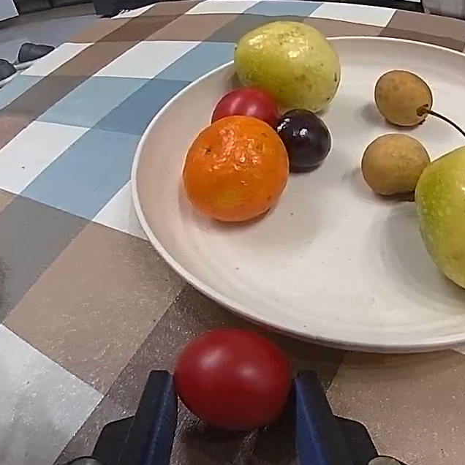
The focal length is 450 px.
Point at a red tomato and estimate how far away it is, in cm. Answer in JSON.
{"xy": [235, 389], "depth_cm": 11.7}
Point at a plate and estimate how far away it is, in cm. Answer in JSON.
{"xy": [321, 283], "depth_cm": 16.7}
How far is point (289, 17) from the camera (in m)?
0.36
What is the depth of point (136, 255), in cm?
19.7
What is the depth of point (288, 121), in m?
0.20
